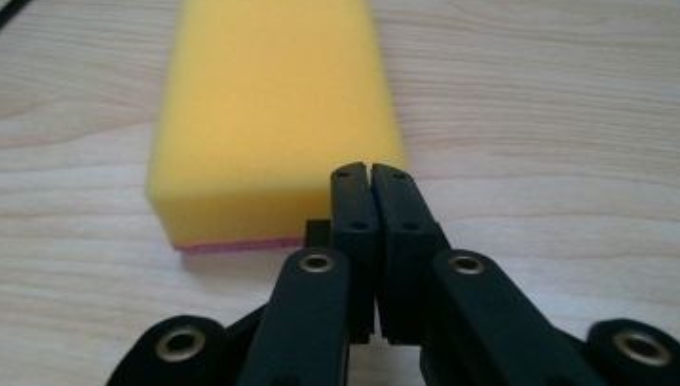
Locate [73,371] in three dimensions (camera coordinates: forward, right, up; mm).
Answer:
(108, -71, -47)

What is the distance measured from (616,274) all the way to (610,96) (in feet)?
0.266

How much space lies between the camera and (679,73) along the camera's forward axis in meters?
0.176

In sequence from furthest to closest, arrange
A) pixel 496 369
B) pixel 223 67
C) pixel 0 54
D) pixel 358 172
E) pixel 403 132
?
pixel 0 54 > pixel 403 132 > pixel 223 67 > pixel 358 172 > pixel 496 369

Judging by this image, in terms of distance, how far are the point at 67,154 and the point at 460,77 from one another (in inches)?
6.14

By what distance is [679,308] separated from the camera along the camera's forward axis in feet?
0.394

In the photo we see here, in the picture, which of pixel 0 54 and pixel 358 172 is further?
pixel 0 54

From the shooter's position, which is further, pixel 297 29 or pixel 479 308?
pixel 297 29

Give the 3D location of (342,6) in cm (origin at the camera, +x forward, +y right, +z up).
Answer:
(14.7, 0.1, 6.7)

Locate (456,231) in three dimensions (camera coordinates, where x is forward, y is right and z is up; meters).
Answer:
(0.132, 0.037, -0.012)

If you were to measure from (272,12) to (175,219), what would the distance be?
0.078m

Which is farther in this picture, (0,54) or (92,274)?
(0,54)

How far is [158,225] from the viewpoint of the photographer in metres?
0.132

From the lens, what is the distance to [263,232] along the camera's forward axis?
12.1 centimetres

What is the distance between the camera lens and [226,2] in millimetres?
144

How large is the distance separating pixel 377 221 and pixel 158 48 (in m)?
0.151

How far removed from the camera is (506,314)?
6.0 centimetres

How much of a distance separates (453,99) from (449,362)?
11.9 cm

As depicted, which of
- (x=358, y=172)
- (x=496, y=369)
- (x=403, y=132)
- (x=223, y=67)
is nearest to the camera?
(x=496, y=369)

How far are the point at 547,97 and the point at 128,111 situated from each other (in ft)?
0.549

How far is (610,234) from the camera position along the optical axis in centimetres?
13.3

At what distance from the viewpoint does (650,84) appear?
17.1 centimetres

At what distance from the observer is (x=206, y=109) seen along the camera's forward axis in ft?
0.342
